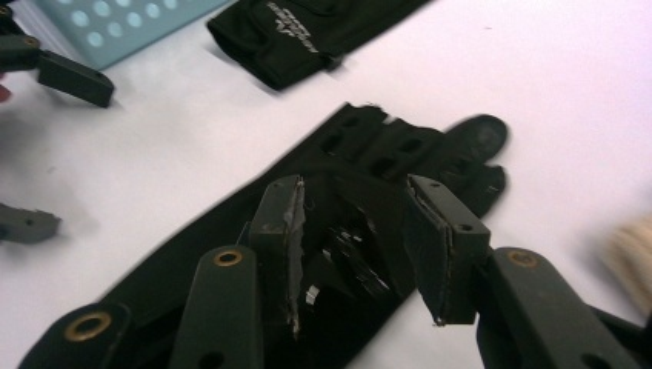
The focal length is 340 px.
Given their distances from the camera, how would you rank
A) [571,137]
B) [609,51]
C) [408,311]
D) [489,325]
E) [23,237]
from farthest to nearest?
[609,51], [571,137], [23,237], [408,311], [489,325]

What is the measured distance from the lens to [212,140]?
0.20m

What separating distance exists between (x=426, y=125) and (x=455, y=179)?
0.155 feet

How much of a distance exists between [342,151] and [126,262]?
0.404 feet

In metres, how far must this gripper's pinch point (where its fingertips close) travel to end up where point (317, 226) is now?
0.04

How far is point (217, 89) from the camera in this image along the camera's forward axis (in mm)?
227

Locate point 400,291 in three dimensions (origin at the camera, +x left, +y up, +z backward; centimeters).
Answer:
(-3.2, -4.6, -14.3)

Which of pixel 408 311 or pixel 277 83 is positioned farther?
pixel 277 83

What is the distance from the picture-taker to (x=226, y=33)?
0.748ft

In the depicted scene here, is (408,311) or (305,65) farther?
(305,65)

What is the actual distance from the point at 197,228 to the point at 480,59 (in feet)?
0.69

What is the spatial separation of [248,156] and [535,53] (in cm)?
20.4

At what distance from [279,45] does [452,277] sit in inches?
7.80

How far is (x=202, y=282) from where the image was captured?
0.06 meters

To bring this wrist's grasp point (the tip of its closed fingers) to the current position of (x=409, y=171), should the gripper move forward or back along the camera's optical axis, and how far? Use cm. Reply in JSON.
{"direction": "forward", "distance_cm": 5.7}

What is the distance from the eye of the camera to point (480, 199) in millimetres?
161

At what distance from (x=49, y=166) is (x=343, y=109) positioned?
0.18 m

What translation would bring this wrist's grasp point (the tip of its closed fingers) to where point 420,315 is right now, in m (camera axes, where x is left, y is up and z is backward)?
(-0.032, -0.050, -0.030)

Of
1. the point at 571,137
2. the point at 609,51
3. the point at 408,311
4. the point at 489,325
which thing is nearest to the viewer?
the point at 489,325

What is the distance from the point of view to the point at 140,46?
255 millimetres

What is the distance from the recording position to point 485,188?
0.537 ft

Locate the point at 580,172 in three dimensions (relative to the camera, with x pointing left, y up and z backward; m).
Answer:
(-0.134, 0.006, -0.174)

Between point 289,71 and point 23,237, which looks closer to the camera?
point 23,237

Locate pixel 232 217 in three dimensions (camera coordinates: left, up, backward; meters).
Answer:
(0.047, -0.017, -0.169)

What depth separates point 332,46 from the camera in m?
0.23

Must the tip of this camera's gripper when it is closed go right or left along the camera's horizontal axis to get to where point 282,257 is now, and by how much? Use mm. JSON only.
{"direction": "left", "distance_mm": 18}

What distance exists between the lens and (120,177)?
194mm
